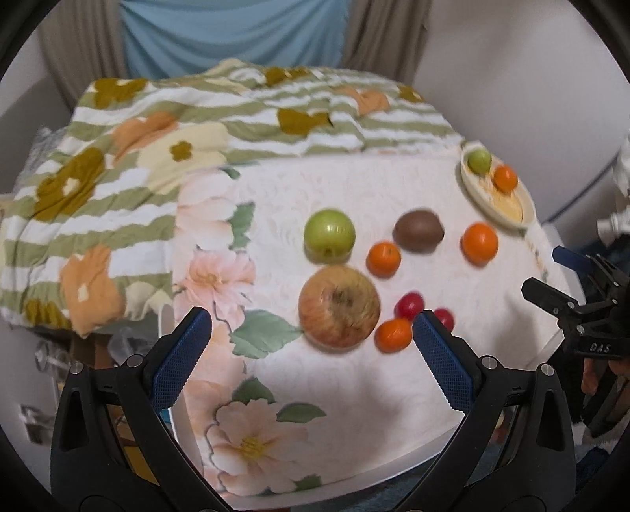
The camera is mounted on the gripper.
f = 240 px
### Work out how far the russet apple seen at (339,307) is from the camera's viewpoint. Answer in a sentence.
In this image, the depth of the russet apple seen at (339,307) is roughly 18.0 cm.

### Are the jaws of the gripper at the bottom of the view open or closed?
Wide open

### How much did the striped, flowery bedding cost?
The photo can't tell us

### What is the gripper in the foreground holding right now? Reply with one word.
Nothing

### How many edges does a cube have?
Twelve edges

